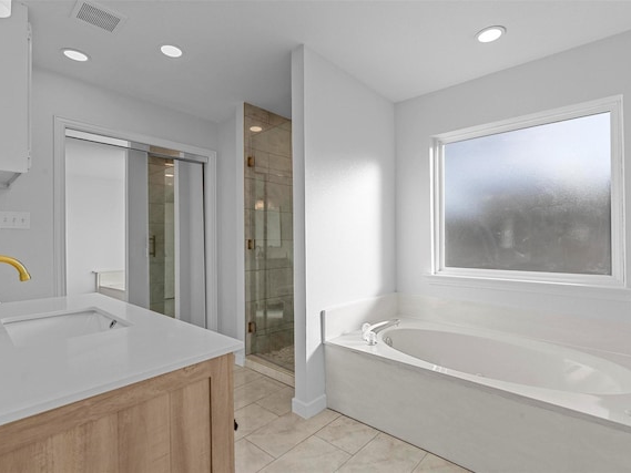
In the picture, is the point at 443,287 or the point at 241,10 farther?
the point at 443,287

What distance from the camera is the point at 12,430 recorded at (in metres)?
0.68

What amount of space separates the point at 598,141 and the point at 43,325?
3151 millimetres

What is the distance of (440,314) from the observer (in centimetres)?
275

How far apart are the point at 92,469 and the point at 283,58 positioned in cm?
231

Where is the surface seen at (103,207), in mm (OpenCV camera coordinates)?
(-3111, -423, 5095)

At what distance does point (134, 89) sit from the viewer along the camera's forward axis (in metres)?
2.73

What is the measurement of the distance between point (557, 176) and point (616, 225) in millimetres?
462

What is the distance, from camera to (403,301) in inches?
116

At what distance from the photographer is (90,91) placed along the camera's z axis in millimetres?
2635

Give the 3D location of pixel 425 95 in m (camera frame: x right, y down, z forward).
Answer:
(0.90, -1.15, 2.86)

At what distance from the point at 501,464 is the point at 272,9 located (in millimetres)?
2494

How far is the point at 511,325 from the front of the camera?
2.41m

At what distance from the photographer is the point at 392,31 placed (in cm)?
202

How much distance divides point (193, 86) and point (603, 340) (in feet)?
10.8

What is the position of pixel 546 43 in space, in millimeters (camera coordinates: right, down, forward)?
(1409, -1178, 2130)

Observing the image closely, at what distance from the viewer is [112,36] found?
2.04 meters

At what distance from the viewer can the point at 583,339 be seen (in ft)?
6.99

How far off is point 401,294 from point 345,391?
1.07 m

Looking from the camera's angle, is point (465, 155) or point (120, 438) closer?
point (120, 438)

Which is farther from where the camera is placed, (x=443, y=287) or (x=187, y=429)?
(x=443, y=287)

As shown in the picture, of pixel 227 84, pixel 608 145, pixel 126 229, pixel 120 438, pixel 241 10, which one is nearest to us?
pixel 120 438

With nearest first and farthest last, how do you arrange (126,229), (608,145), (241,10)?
(241,10) → (608,145) → (126,229)
